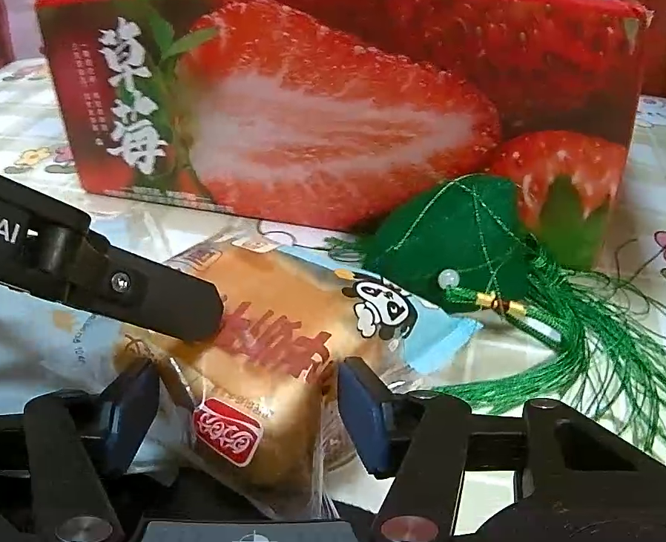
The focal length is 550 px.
* **camera depth of the spot at (x=449, y=73):** 224mm
* **camera depth of the spot at (x=311, y=84):** 245mm
* **camera depth of the spot at (x=287, y=298):** 164mm
* **camera depth of the spot at (x=304, y=299):** 165mm
* **camera depth of the spot at (x=609, y=283):** 259mm
* **camera depth of the spot at (x=353, y=214):** 286mm
* **camera-to-spot at (x=426, y=512) distance:** 65mm
* **d(the spot at (x=426, y=512), the spot at (x=311, y=84)):** 215mm
